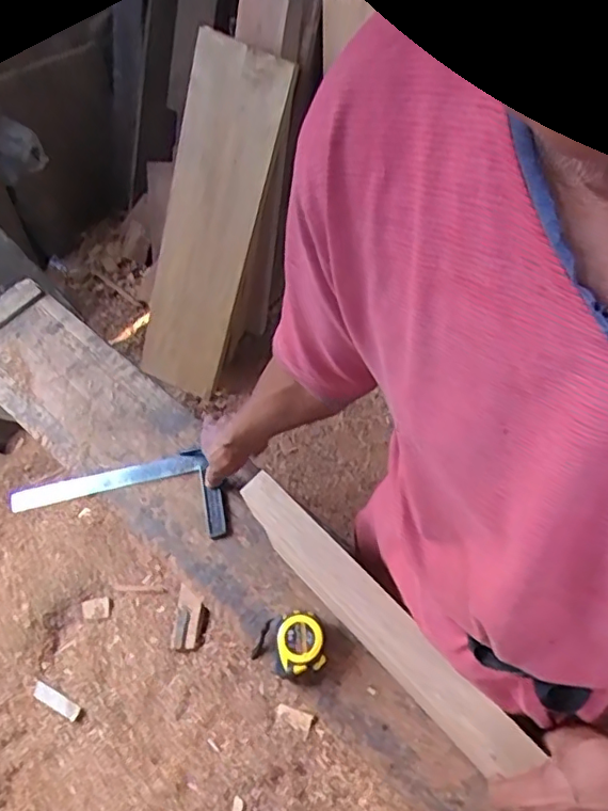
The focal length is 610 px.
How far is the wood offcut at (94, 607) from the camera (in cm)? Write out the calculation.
Edges: (81, 608), (111, 608)
Actual size ≈ 5.1 cm
Apparent size = 111 − 81 = 30 px
Depth = focal length × actual size ÷ apparent size = 610 × 5.1 ÷ 30 = 103.7 cm
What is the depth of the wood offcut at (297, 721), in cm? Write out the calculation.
Edges: (275, 710), (312, 728)
Actual size ≈ 5.7 cm
Apparent size = √((312 − 275)² + (728 − 710)²) = 41 px
Depth = focal length × actual size ÷ apparent size = 610 × 5.7 ÷ 41 = 84.8 cm
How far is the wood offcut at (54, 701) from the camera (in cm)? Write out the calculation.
Edges: (34, 687), (80, 717)
Actual size ≈ 8.6 cm
Apparent size = √((80 − 34)² + (717 − 687)²) = 55 px
Depth = focal length × actual size ÷ apparent size = 610 × 8.6 ÷ 55 = 95.4 cm
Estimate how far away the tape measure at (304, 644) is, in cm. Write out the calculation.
Edges: (298, 611), (298, 677)
Actual size ≈ 7.9 cm
Apparent size = 677 − 611 = 66 px
Depth = focal length × actual size ÷ apparent size = 610 × 7.9 ÷ 66 = 73.0 cm
